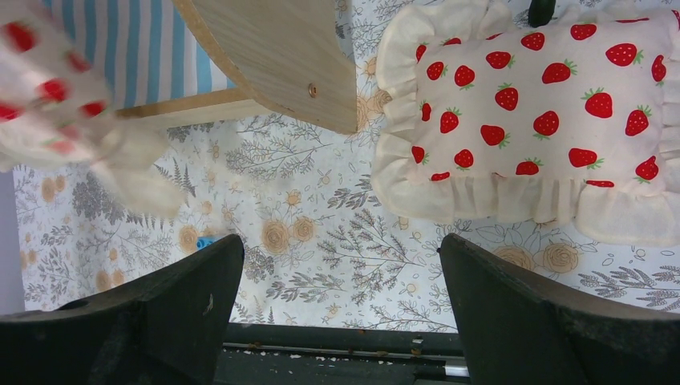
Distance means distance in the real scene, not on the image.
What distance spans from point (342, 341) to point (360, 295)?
62 mm

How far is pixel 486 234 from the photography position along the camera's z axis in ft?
1.067

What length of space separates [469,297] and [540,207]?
21.1 centimetres

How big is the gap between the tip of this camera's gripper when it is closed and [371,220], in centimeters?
22.5

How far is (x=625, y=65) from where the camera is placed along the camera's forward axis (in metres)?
0.228

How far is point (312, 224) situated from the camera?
0.402 metres

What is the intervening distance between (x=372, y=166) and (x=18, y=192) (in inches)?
28.97

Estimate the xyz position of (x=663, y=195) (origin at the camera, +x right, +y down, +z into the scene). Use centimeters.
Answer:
(22.9, -0.1, 24.5)

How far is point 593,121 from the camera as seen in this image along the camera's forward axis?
0.235 metres

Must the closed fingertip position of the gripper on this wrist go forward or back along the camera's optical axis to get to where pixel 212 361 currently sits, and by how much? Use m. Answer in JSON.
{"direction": "back", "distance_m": 0.036}

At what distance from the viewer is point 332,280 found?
1.291ft

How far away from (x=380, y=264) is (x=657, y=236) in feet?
0.751

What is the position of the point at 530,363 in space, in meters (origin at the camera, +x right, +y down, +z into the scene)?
(0.042, 0.037, 0.077)

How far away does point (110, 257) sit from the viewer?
56.0 cm

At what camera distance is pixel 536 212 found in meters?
0.288

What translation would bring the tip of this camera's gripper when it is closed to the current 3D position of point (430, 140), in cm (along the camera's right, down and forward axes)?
(7.5, -6.6, 14.7)

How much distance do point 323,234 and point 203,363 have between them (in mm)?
292

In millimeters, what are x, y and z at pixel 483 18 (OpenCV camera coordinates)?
(120, -152, 293)

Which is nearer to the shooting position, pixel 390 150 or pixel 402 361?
pixel 390 150

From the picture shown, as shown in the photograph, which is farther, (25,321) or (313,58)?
(313,58)

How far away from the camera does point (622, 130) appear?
0.233 meters

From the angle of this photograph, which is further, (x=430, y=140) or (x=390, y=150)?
(x=390, y=150)

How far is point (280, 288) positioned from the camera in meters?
0.424

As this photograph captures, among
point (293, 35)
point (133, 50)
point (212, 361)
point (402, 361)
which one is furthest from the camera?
point (133, 50)

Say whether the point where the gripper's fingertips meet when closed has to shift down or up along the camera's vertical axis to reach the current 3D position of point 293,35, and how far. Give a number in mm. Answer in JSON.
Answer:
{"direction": "up", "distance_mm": 140}

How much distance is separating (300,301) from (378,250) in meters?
0.119

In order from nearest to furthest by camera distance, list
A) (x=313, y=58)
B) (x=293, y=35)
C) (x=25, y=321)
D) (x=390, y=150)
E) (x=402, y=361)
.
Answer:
(x=25, y=321), (x=293, y=35), (x=313, y=58), (x=390, y=150), (x=402, y=361)
